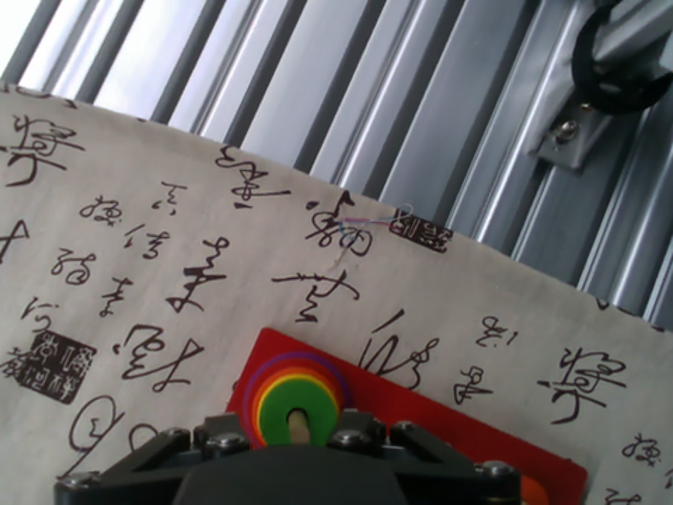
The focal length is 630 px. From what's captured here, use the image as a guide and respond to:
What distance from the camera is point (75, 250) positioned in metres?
0.316

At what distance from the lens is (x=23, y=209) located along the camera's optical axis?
0.315 meters

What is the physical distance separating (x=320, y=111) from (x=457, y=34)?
88 millimetres

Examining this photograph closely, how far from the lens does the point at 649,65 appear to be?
0.288 m

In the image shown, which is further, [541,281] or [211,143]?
[541,281]

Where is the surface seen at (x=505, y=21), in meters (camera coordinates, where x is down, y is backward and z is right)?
(-0.128, -0.358, 0.093)

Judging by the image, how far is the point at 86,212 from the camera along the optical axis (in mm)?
318

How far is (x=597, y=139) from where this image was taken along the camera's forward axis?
1.124 ft

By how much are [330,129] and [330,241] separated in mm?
62

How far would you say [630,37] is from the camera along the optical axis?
0.279 meters

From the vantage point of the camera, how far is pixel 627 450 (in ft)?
1.115

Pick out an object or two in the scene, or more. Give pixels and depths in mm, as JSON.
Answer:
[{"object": "green Hanoi block", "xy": [272, 407], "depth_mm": 274}]

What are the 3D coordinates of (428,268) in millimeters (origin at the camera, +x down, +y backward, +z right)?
(8, -331, 47)

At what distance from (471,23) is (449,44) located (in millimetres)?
18

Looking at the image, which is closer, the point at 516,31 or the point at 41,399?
the point at 41,399

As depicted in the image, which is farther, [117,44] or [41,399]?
[117,44]

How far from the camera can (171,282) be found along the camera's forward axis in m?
0.320

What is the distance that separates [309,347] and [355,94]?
0.454 ft
